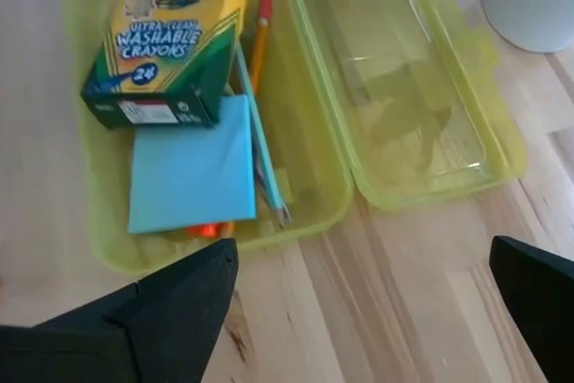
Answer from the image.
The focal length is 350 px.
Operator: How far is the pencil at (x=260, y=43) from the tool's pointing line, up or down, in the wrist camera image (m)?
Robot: up by 0.070 meters
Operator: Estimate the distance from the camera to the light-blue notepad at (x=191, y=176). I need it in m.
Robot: 0.199 meters
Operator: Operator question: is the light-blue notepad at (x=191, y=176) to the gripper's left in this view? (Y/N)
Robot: Y
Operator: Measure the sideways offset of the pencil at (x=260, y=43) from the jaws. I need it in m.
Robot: left by 0.067 meters
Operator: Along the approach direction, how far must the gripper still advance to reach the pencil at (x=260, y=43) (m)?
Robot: 0.184 meters
